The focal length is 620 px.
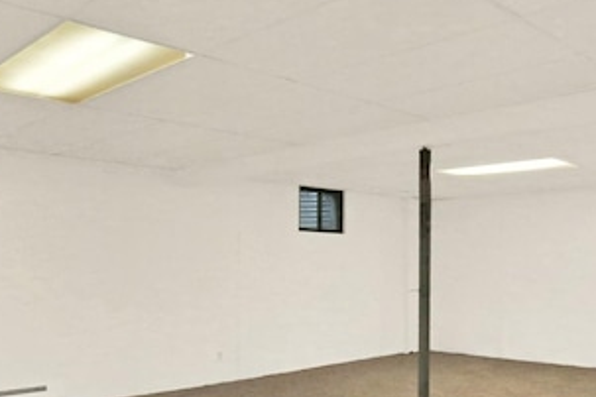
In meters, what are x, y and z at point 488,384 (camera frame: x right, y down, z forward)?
(2.25, 2.20, 7.07)

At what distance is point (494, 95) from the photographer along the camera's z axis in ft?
12.8

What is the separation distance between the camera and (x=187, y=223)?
722 cm

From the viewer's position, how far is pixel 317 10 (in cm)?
266

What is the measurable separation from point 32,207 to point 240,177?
7.04ft

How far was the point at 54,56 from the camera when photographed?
11.2 feet

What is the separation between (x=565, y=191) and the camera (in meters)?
8.70

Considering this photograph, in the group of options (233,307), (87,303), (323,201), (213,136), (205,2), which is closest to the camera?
(205,2)

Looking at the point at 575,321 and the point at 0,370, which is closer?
the point at 0,370

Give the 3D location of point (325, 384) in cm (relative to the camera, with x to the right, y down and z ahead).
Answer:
(33, 221, 715)

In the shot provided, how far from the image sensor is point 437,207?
10.2 m

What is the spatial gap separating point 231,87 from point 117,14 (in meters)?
1.15

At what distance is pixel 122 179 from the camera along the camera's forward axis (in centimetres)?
673

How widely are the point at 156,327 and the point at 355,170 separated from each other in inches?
112

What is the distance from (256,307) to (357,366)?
5.73 feet

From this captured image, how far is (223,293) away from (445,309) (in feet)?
13.8

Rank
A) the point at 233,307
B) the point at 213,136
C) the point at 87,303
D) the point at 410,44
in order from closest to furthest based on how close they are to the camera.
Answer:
the point at 410,44
the point at 213,136
the point at 87,303
the point at 233,307

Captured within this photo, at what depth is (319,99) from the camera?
13.2 feet

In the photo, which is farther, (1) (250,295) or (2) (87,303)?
(1) (250,295)

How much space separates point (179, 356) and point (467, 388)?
3.31 m

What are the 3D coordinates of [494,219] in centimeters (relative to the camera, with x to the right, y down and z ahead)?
(304, 33, 945)

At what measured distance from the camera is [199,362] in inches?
282

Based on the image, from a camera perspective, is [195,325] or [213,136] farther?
[195,325]
